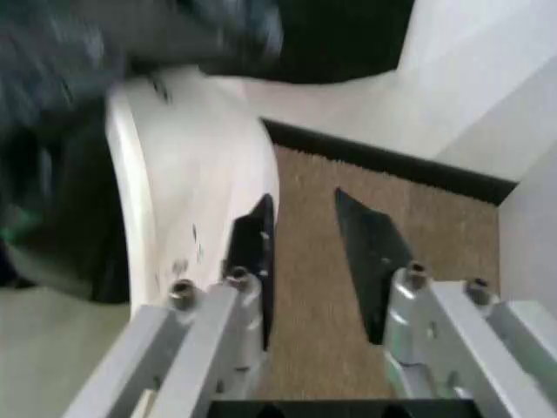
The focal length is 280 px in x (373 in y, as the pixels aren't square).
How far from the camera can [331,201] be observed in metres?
0.564

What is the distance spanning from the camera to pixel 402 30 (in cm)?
30.0

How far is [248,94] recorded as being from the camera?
57.9cm
